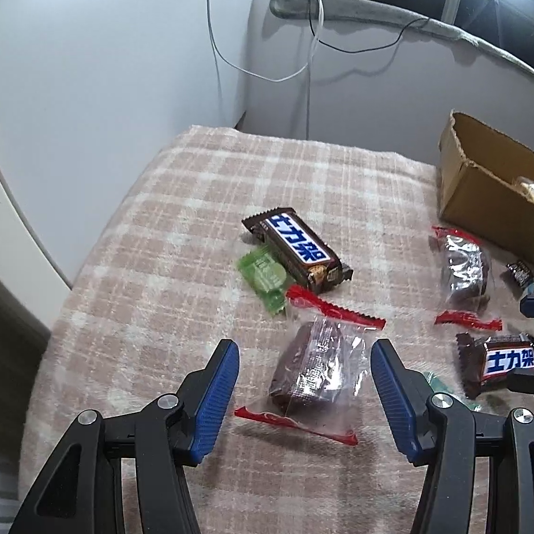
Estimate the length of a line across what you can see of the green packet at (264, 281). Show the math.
Actual size: about 2.3 cm
Opposite edges: (253, 289), (283, 268)
Size in the image = sqrt((283 - 253)^2 + (289 - 268)^2) = 37 px
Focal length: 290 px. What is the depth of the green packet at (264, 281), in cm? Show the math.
Distance = focal length * actual size / size in the image = 290 * 2.3 / 37 = 18.0 cm
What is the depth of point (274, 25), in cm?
46.8
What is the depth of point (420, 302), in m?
0.187
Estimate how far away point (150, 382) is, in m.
0.132
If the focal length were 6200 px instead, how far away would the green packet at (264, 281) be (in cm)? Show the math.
Distance = focal length * actual size / size in the image = 6200 * 2.3 / 37 = 385.4 cm
